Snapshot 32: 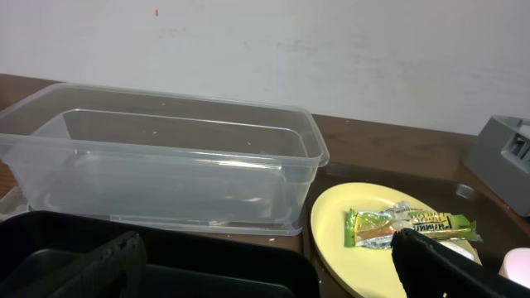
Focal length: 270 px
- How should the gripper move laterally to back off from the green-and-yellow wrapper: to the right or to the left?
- Left
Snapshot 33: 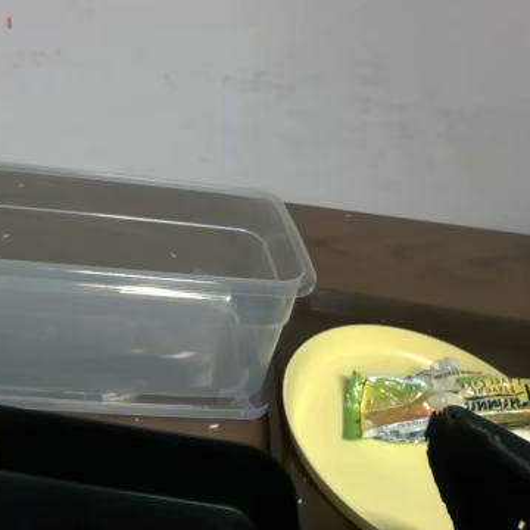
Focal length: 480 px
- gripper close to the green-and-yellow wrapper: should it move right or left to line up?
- Right
